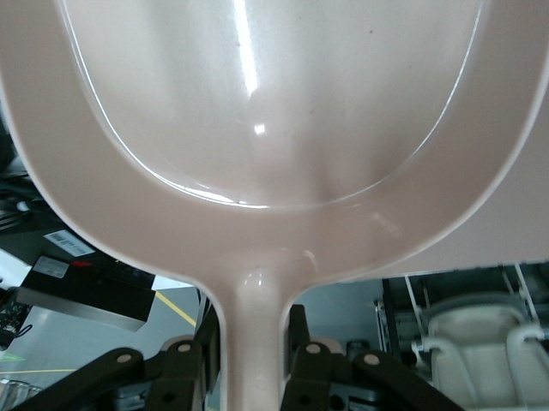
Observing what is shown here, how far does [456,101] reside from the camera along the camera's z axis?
16.1 centimetres

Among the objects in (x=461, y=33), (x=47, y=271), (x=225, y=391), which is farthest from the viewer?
(x=47, y=271)

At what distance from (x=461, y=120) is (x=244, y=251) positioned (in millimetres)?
123

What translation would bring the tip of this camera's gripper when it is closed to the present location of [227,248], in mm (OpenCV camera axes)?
(-15, -42, 5)

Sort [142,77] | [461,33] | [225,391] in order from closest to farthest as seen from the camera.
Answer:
1. [225,391]
2. [461,33]
3. [142,77]

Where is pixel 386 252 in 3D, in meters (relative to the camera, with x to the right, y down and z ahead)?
(0.049, 0.019, 0.149)

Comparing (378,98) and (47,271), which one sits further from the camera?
(47,271)

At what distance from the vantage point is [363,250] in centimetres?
15.7

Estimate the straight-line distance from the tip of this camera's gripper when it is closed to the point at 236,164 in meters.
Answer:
0.091

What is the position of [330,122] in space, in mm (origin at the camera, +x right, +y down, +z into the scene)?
(28, -46, 177)

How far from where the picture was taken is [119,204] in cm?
16.6

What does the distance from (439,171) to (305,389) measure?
122 mm

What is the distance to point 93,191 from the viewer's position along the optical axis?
15.9 cm

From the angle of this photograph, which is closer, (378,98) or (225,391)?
(225,391)

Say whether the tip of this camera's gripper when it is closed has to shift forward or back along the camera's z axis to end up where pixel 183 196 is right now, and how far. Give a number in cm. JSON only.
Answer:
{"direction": "forward", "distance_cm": 2.4}

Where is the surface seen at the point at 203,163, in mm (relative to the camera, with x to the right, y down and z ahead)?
(-41, -25, 186)

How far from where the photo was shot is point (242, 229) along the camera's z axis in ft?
0.593

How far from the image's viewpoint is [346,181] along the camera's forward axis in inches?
7.24

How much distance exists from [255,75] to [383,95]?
67mm

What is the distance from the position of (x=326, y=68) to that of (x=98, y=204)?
13.1cm

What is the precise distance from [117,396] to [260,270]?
0.074 metres

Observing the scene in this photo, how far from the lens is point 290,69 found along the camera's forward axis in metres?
0.170

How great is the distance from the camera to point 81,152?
0.538 feet

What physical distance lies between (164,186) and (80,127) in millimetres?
50

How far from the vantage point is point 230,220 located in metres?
0.185

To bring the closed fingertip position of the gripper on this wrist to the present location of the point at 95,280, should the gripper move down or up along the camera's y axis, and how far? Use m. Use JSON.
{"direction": "down", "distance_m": 0.087}
